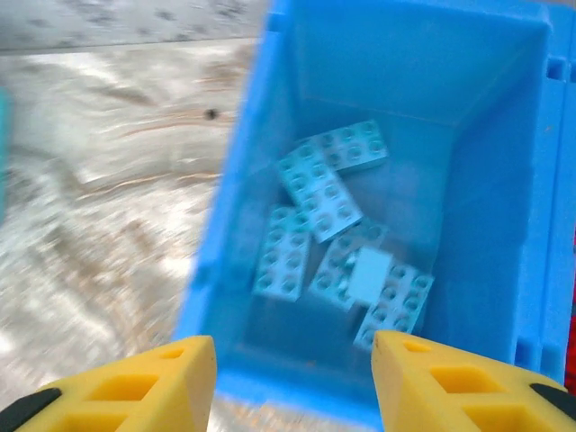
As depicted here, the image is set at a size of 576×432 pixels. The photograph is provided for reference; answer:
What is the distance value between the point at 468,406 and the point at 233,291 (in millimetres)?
159

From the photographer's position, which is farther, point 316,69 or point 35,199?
point 35,199

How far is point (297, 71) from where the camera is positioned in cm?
24.0

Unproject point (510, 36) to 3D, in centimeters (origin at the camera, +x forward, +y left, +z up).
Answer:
(18.7, -11.9, 9.7)

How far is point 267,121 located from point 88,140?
0.19m

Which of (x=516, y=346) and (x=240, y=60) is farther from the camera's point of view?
(x=240, y=60)

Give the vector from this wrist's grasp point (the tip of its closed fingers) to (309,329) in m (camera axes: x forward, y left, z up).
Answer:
(0.162, -0.013, -0.047)

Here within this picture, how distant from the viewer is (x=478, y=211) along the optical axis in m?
0.21

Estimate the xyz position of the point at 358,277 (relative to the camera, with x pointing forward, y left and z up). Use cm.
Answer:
(20.6, -4.1, -3.6)

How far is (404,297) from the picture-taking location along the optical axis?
9.35 inches

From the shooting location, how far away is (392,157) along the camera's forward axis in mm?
277

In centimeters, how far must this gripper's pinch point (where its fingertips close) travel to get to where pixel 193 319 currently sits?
8.1

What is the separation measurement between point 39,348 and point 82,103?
0.675 ft

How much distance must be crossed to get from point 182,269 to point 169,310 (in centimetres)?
3.2

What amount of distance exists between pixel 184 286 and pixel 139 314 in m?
0.04

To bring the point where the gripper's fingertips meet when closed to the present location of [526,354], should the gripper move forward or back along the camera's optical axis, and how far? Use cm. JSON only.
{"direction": "forward", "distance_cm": 5.4}

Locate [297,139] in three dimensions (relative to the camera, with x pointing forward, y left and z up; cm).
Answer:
(28.0, -0.7, 6.1)

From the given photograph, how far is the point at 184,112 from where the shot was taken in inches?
11.82

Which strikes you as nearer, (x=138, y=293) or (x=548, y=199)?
(x=548, y=199)

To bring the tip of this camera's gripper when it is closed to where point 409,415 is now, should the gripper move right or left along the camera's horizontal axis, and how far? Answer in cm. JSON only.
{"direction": "right", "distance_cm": 2.2}

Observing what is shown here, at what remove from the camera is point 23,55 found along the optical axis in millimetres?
322

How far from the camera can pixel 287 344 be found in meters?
0.25

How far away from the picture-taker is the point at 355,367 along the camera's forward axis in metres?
0.25

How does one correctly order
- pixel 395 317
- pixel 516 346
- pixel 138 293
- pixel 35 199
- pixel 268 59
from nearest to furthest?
pixel 516 346 → pixel 268 59 → pixel 395 317 → pixel 138 293 → pixel 35 199

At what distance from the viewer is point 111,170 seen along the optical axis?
0.29 metres

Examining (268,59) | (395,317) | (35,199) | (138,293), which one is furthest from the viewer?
(35,199)

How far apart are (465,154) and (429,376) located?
221 mm
